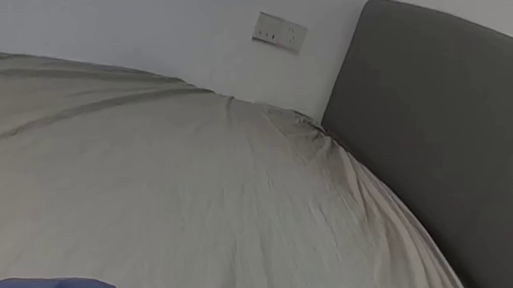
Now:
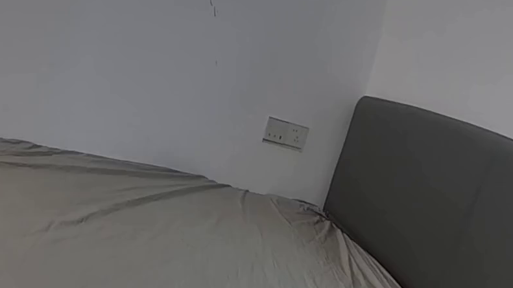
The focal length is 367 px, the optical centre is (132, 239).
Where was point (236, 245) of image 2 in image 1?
[220, 160]
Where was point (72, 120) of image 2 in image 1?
[21, 19]
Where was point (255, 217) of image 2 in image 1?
[244, 127]
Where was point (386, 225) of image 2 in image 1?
[401, 146]
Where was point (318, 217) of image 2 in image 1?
[317, 132]
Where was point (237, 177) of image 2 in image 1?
[221, 82]
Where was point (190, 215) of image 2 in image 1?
[161, 122]
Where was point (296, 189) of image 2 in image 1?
[290, 98]
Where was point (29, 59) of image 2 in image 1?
out of view
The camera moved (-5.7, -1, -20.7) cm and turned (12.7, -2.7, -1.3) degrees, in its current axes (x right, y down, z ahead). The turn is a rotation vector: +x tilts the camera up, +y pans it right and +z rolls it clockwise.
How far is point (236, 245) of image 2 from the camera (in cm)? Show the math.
In image 1: (220, 160)
Lens distortion: small
Corrected for the turn = (220, 160) rotated by (-12.7, 2.7, 1.3) degrees = (237, 244)
Disparity in x = 237 - 236 = 1 px, too small to triangulate
Depth by eye ≈ 92.3 cm
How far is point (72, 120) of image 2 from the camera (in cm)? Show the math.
In image 1: (21, 19)
Lens distortion: too large to triangulate
Depth by eye ≈ 135.3 cm
